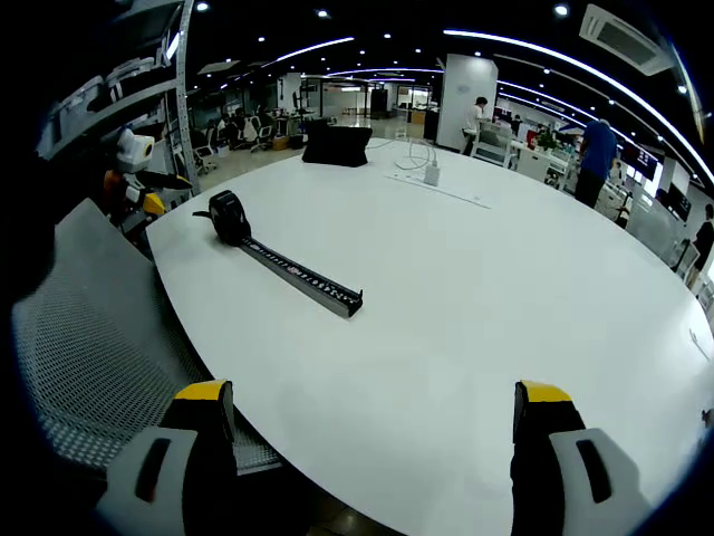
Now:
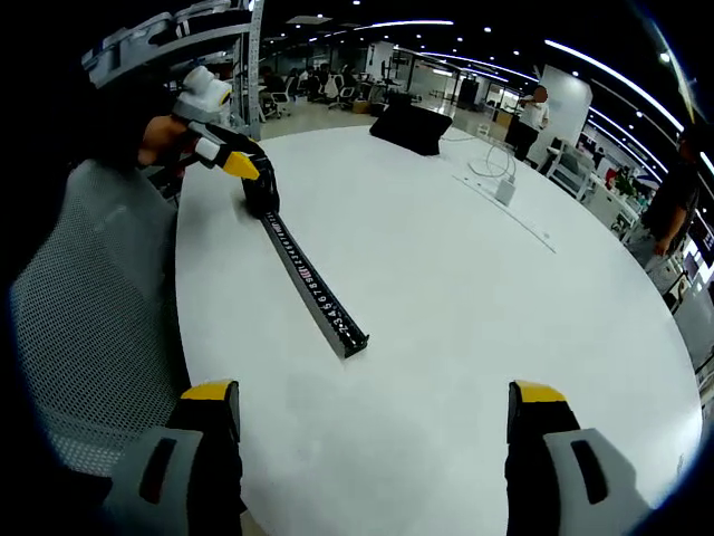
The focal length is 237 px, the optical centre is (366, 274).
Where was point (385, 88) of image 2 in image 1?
[300, 119]
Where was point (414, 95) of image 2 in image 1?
[328, 118]
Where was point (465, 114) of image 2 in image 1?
[380, 123]
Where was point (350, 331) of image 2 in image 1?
[346, 295]
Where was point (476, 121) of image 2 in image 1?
[393, 126]
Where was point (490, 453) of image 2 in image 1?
[497, 354]
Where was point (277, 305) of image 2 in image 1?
[278, 300]
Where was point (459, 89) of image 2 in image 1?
[369, 101]
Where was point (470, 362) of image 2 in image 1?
[446, 294]
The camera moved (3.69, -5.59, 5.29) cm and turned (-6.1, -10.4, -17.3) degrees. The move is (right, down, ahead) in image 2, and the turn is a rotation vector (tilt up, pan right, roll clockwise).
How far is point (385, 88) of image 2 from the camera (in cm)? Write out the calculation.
Match in image 1: (300, 119)
Lens distortion: too large to triangulate
Estimated depth ≈ 389.8 cm
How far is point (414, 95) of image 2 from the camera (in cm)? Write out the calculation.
Match in image 1: (328, 118)
Lens distortion: too large to triangulate
Estimated depth ≈ 429.4 cm
